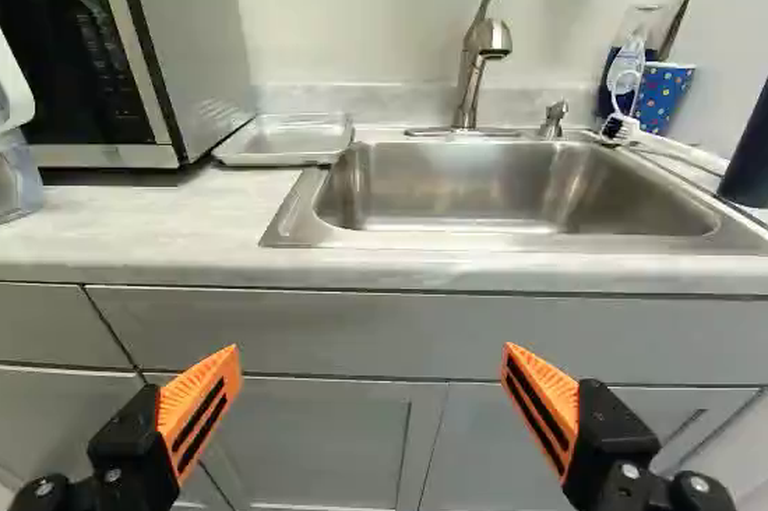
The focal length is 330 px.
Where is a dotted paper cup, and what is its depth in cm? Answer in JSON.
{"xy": [668, 81], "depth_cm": 60.0}
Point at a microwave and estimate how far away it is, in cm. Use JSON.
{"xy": [119, 20], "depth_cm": 38.9}
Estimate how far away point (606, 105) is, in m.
0.727
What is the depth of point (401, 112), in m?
0.800
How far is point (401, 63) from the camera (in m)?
0.764
